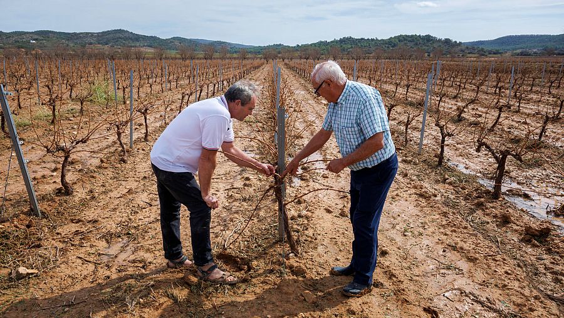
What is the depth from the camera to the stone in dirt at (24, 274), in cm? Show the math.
Edges: (11, 278), (37, 270)
Real size across the line of sight ≈ 21.0 cm
Apparent size = √((37 - 11)² + (278 - 270)²) = 27 px
Focal length ≈ 330 px
Distance from the camera = focal length × real size / apparent size = 330 × 21.0 / 27 = 256.7 cm
